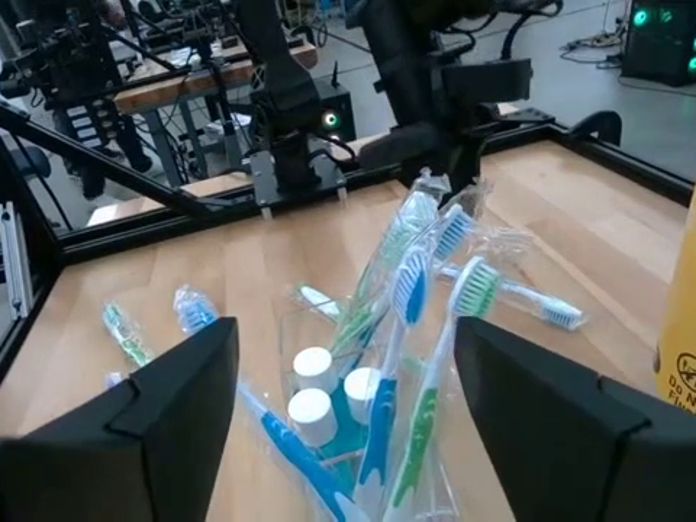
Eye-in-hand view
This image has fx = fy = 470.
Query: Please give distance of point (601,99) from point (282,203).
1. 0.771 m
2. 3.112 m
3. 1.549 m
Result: 2.
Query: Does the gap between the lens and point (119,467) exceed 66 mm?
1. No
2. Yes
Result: 1.
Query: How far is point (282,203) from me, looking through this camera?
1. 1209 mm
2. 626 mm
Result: 2.
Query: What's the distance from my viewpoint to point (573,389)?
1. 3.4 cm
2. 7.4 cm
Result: 2.
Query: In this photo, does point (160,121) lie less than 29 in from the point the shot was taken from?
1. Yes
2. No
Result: 2.
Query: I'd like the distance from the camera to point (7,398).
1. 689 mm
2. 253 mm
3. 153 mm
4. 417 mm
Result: 4.
